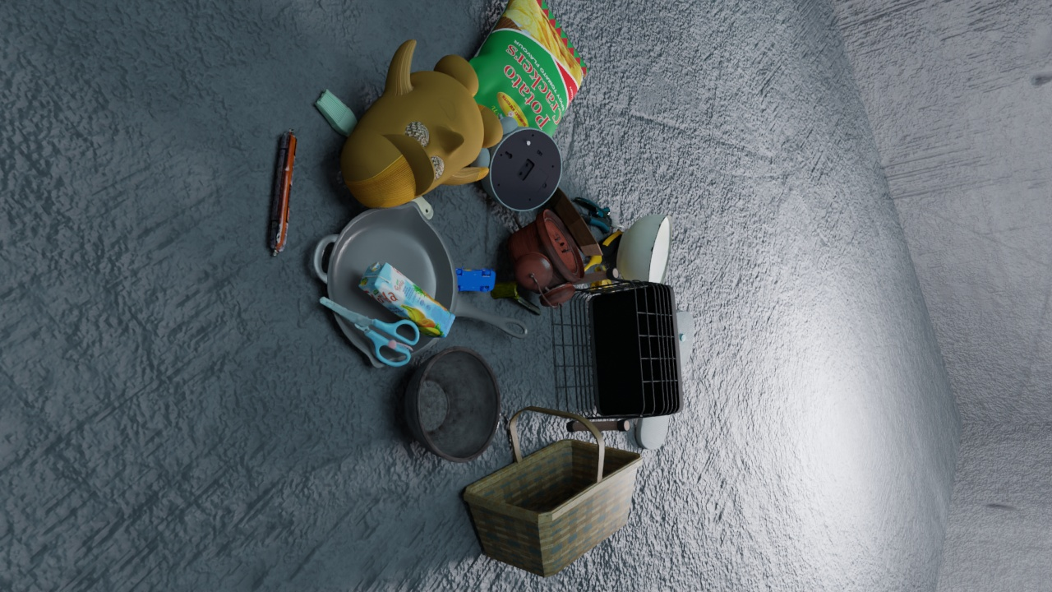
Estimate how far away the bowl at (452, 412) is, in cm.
96.9
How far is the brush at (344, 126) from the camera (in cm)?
97.8
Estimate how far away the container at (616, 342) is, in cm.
118.5
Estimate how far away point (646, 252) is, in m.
1.31
